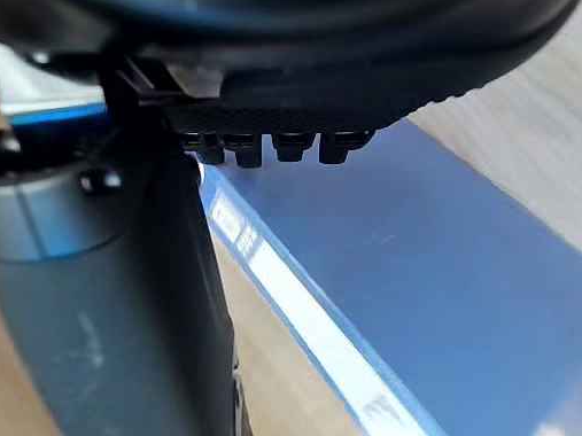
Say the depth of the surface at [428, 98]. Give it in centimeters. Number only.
6.5

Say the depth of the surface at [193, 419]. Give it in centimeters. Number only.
6.5

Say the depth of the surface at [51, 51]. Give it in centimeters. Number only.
4.6

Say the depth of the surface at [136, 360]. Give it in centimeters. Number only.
5.6

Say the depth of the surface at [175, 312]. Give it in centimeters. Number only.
5.9

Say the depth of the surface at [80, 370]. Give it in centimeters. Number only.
5.5

